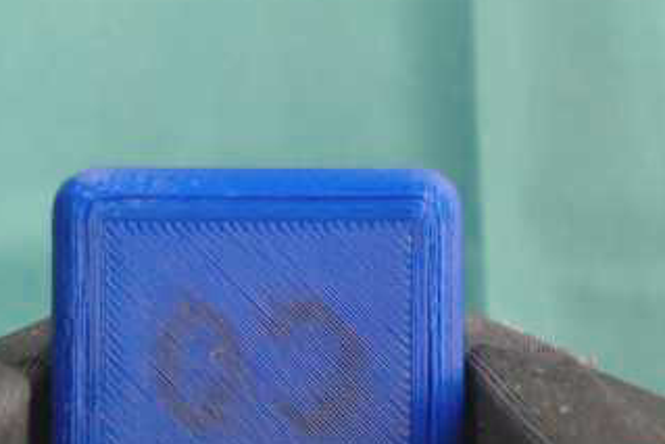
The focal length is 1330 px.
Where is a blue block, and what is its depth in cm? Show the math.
Location: (259, 376)
Endpoints: (55, 364), (461, 364)
Apparent span = 461 - 55 = 406 px
Actual span ≈ 4.2 cm
Depth = focal length × actual span / apparent span = 1330 × 4.2 / 406 = 13.8 cm
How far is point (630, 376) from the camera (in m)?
0.40
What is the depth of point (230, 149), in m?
0.41
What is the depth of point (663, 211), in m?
0.41
